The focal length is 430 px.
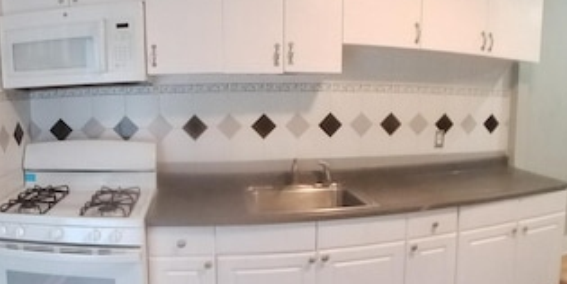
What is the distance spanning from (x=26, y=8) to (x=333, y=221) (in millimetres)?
1876

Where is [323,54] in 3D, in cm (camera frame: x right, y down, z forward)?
(17, -45, 231)

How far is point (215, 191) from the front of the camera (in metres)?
2.34

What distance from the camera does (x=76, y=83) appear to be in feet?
6.58

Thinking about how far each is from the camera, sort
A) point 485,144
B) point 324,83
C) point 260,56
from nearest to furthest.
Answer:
point 260,56 → point 324,83 → point 485,144

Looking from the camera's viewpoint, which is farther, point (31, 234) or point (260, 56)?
point (260, 56)

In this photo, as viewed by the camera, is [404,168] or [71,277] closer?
[71,277]

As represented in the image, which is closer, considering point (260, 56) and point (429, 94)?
point (260, 56)

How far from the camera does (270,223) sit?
2005mm

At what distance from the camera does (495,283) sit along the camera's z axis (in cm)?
274

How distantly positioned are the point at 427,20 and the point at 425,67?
0.52 metres

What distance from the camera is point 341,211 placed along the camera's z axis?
2.13m

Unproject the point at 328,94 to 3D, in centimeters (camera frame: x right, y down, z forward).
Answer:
(23, -30, 276)

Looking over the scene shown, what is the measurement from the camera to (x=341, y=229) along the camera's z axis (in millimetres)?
2152

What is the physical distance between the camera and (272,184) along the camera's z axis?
2600 mm

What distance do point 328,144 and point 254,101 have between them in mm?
542

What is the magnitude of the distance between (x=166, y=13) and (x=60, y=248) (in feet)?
3.97

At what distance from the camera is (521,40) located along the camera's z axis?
3038 mm

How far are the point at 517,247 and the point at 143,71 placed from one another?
2.30m

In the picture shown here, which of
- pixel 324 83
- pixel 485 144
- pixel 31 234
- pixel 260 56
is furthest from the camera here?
pixel 485 144

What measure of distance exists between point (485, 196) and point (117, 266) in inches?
74.9

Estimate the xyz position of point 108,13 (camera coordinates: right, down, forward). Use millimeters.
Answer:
(-860, -632, 1958)

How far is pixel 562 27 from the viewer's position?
375cm
